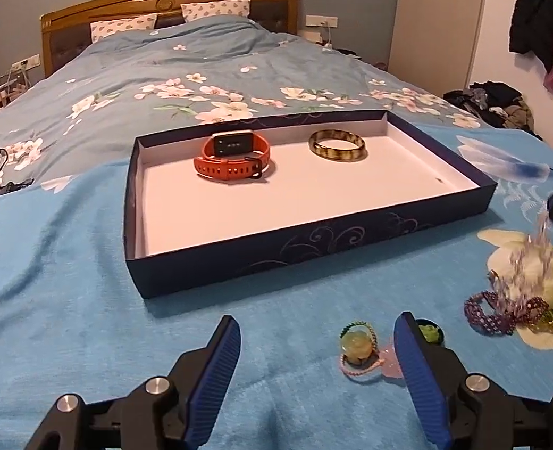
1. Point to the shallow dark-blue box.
x=302, y=245
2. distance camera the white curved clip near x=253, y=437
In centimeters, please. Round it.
no white curved clip visible
